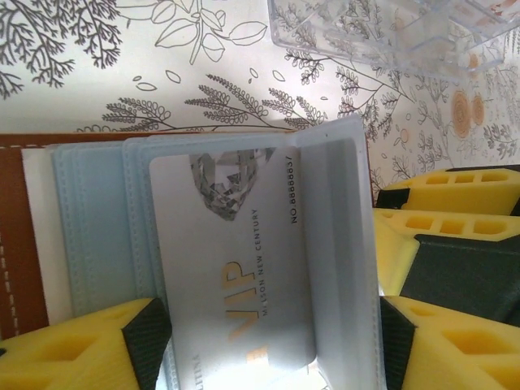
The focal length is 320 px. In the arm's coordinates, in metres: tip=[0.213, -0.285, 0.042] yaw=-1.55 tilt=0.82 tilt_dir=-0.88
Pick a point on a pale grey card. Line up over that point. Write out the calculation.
Pale grey card: pixel (236, 260)
Going straight down, the gripper lands at: (249, 304)
Error right in the picture ≈ -0.005 m
Error up in the picture ≈ 0.015 m
Picture right, in the arm's axes = (cos(yaw), sin(yaw)) = (cos(-1.55), sin(-1.55)) = (0.021, -1.000)
Picture up, in the arm's axes = (-sin(yaw), cos(yaw)) = (1.000, 0.021)
Move = error right · picture right + error up · picture up = -0.005 · (0.021, -1.000) + 0.015 · (1.000, 0.021) = (0.015, 0.005) m
New position = tip + move = (0.213, -0.285) + (0.015, 0.005) = (0.228, -0.280) m
Length of the move = √(0.015² + 0.005²) = 0.016 m
Lined up to begin with (within 0.02 m)? 0.016 < 0.02, so yes
